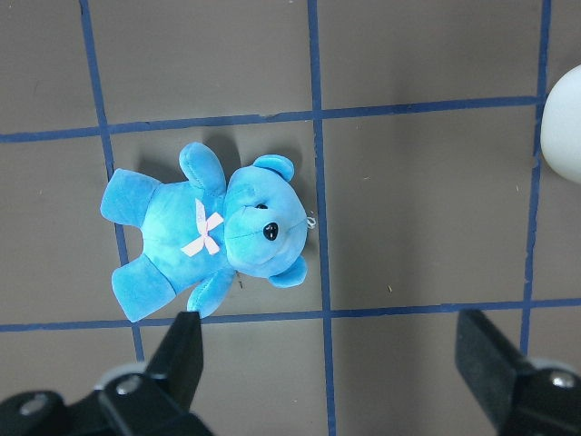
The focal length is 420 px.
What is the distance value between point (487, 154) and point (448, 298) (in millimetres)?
169

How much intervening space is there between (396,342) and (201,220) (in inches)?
10.76

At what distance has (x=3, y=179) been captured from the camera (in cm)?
48.5

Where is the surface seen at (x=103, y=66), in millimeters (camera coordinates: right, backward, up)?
(-210, -460, 165)

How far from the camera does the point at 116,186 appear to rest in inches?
16.71

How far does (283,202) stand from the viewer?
0.418m

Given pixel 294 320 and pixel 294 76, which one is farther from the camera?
pixel 294 320

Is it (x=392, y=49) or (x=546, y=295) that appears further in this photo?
(x=546, y=295)

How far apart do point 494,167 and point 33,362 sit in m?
0.599

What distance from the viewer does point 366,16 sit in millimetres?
443

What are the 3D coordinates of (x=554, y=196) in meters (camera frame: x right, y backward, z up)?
(0.289, -0.467, 0.023)

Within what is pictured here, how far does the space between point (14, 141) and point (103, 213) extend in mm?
155

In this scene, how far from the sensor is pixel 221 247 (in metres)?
0.425

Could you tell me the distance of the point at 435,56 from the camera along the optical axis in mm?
448

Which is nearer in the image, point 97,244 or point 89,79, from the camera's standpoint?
point 89,79

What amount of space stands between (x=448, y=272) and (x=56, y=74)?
0.494 metres

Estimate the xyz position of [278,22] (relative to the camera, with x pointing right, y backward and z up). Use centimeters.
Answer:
(-1.7, -44.5, 20.7)

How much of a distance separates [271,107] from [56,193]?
0.268 metres

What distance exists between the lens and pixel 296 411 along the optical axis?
521 millimetres

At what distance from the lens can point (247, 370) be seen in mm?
514

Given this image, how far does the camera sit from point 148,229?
42.9 centimetres
